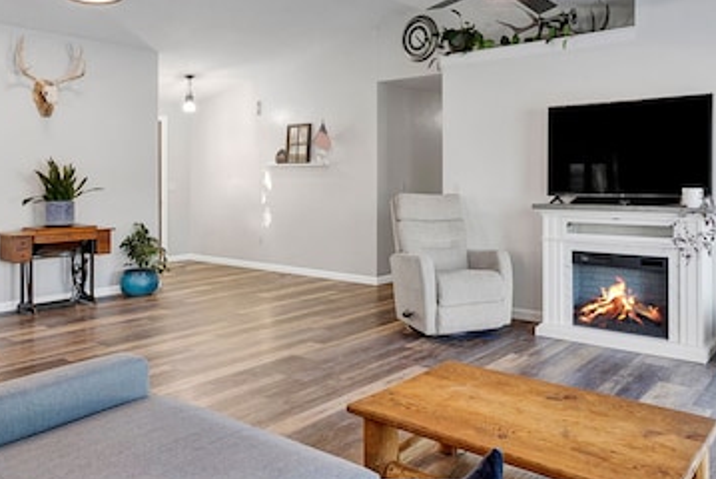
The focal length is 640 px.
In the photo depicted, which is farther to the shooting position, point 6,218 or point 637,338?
point 6,218

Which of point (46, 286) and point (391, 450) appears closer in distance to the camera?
point (391, 450)

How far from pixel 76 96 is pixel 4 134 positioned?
0.69 meters

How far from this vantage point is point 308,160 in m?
7.60

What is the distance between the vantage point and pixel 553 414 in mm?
2205

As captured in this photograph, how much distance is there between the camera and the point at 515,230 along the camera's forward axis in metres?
5.27

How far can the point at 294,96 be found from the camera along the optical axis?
25.4ft

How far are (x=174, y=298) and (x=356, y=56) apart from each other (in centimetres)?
311

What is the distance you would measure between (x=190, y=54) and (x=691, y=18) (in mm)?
5177

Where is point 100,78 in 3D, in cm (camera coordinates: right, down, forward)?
(-245, -158, 649)

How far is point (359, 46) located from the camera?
695 cm

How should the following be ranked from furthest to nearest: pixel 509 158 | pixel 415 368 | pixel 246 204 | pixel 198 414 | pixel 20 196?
pixel 246 204 > pixel 20 196 > pixel 509 158 > pixel 415 368 > pixel 198 414

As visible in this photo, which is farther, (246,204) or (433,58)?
(246,204)

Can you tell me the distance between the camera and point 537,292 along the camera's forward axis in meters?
5.22

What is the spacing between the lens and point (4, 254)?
19.6 ft

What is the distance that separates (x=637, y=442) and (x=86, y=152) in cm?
588

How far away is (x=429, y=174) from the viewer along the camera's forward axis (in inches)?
301

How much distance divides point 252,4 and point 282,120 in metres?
2.12

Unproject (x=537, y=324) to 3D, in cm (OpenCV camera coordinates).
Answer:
(146, 68, 513)

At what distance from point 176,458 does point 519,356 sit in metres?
2.93

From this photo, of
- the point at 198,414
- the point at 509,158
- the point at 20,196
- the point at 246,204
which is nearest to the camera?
the point at 198,414

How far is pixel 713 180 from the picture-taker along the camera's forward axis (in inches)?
158

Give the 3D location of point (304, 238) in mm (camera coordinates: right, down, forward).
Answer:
(-599, -37, 7796)
